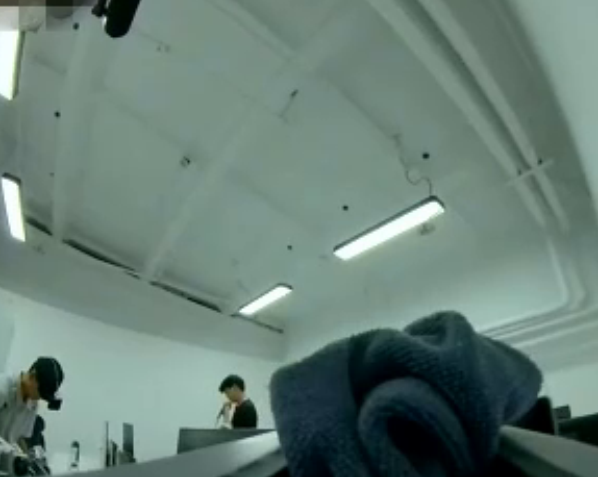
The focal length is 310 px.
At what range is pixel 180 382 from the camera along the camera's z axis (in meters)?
4.61

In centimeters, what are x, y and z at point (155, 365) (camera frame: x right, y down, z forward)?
(-219.0, 178.9, 453.2)

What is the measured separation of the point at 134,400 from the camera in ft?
13.44

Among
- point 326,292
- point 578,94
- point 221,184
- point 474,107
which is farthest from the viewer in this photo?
point 326,292

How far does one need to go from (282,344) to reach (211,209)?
3.37m

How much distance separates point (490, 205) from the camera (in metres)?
2.88

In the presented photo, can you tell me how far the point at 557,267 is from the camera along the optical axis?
208.4 cm

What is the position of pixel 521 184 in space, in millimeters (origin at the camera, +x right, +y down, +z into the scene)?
(1632, -449, 1945)

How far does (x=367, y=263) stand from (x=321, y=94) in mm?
2417

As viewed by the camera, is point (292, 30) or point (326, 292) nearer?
point (292, 30)

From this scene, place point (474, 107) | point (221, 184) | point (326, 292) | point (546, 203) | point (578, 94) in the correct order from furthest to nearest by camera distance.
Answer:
point (326, 292) > point (221, 184) > point (546, 203) > point (474, 107) > point (578, 94)

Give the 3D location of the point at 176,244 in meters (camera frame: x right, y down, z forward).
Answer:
(-1.656, 0.070, 4.374)

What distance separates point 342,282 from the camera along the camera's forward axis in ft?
15.17

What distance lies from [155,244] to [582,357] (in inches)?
205.55

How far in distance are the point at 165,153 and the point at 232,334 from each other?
137.22 inches

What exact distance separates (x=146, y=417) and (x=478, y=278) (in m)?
4.74

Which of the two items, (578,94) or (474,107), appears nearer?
(578,94)

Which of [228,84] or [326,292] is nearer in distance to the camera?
[228,84]

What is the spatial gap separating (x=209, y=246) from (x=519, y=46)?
400.6 centimetres

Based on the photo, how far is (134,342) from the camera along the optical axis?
178.54 inches

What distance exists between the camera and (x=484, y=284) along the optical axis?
2.97 meters

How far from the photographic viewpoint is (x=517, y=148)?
1869 mm

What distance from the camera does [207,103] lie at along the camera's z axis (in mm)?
2601
